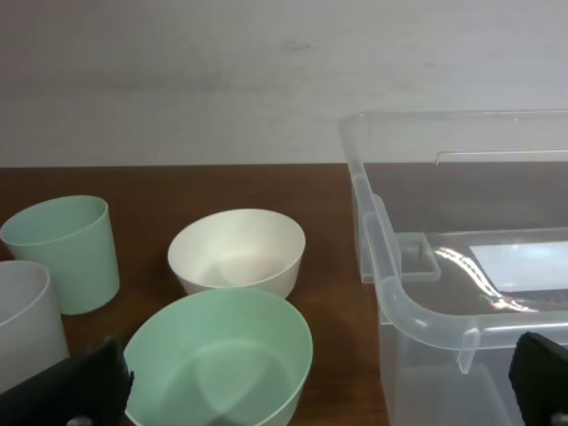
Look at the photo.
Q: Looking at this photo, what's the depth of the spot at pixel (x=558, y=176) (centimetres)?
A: 38.8 centimetres
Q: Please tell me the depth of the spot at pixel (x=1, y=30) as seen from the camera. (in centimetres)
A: 59.0 centimetres
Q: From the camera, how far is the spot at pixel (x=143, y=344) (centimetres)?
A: 27.6 centimetres
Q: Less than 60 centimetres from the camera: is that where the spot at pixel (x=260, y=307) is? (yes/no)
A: yes
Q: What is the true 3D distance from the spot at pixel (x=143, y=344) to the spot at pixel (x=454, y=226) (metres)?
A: 0.323 metres
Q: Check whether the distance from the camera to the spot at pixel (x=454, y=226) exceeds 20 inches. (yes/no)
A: no
